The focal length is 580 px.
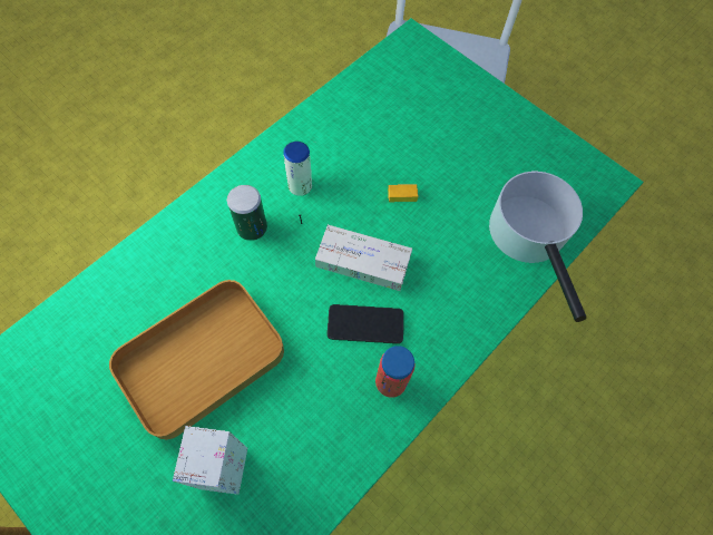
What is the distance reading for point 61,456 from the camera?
103.7cm

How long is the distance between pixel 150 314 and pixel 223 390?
0.219 metres

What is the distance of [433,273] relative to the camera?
1207 mm

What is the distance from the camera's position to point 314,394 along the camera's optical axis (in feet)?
3.598

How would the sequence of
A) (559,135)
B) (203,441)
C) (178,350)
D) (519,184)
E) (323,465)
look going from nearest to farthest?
(203,441) → (323,465) → (178,350) → (519,184) → (559,135)

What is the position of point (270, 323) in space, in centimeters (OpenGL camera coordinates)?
(-16.6, -10.8, -110.9)

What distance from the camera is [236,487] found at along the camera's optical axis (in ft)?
3.250

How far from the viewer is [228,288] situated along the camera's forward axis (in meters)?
1.171

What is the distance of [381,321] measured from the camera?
45.34 inches

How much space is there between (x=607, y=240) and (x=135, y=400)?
186.5cm

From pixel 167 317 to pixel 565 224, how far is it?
84.7cm

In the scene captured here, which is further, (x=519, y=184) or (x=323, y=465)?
(x=519, y=184)

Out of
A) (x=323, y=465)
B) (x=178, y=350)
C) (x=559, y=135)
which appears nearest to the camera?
(x=323, y=465)

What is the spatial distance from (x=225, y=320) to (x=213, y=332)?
3.4 centimetres

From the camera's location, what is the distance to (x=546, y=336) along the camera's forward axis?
2.090 metres

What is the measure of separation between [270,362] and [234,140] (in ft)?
5.053

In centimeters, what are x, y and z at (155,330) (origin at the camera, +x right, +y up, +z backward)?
(-38.9, -12.2, -111.5)

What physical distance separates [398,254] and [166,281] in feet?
1.568

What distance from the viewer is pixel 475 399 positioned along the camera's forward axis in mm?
1988

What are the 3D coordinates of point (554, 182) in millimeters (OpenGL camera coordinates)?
(417, 180, -1216)

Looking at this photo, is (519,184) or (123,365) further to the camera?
(519,184)

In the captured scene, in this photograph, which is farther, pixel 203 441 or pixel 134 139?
pixel 134 139

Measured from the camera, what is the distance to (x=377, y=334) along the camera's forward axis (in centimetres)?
114.0
